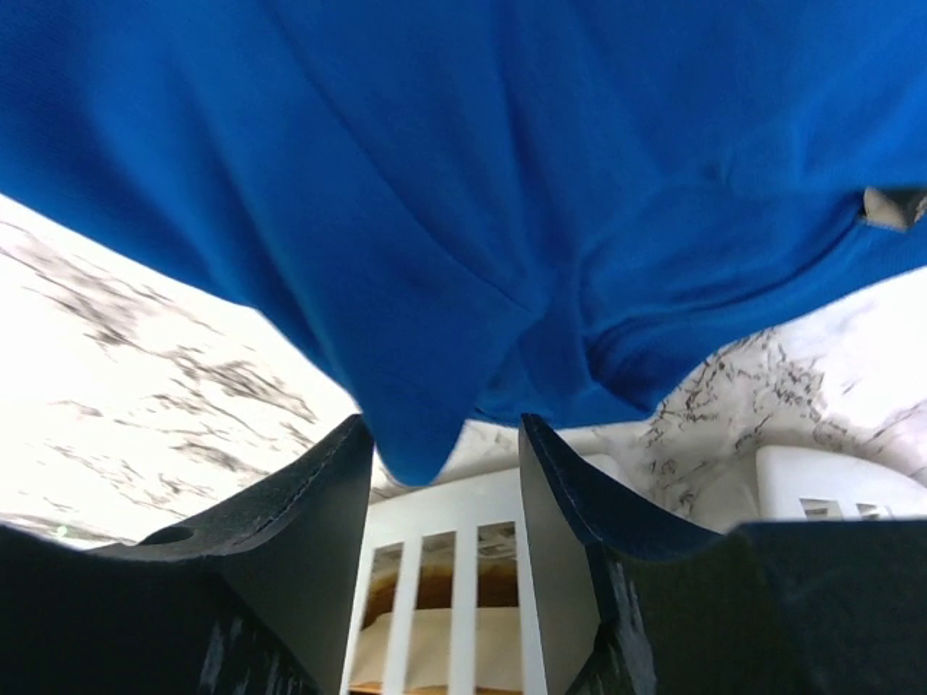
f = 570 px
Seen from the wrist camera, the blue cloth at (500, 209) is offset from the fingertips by 13 mm right.
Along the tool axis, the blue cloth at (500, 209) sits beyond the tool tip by 13 mm.
